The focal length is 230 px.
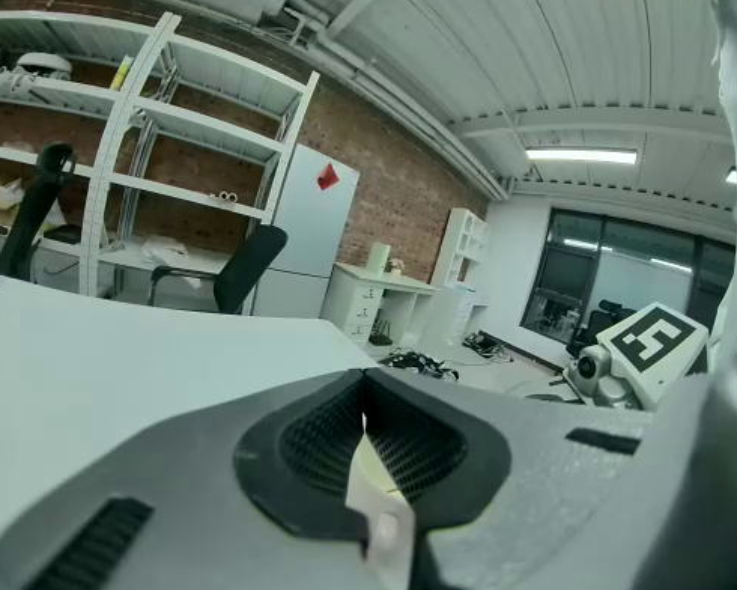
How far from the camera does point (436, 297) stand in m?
3.224

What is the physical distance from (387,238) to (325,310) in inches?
45.58

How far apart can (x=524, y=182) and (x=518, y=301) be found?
2.085m

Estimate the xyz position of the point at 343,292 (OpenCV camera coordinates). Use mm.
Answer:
(-227, -18, 2087)

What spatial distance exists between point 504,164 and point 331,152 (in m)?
2.910

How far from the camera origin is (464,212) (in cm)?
303.3

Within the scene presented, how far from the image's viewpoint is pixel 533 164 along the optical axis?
266.6 centimetres

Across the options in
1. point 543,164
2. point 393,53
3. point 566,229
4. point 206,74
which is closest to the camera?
point 206,74

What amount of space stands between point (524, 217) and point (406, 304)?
2812 mm

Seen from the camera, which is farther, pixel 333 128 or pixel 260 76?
pixel 333 128

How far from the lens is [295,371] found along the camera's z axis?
38.4 centimetres

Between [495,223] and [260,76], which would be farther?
[495,223]

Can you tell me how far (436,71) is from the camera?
1555mm

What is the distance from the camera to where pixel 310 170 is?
1305mm

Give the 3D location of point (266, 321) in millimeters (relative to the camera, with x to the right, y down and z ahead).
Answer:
(-234, 66, 504)

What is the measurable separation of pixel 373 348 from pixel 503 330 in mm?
2594

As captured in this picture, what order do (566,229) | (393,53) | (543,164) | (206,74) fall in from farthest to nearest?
(566,229) → (543,164) → (393,53) → (206,74)

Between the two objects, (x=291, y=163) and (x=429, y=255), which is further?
(x=429, y=255)

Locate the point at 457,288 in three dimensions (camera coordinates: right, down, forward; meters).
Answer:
(1.315, -0.079, 3.249)

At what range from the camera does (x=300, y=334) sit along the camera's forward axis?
507 millimetres

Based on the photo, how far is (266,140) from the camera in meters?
1.054

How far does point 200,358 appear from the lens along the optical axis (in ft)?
1.016

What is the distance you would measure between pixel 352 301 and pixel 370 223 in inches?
39.95
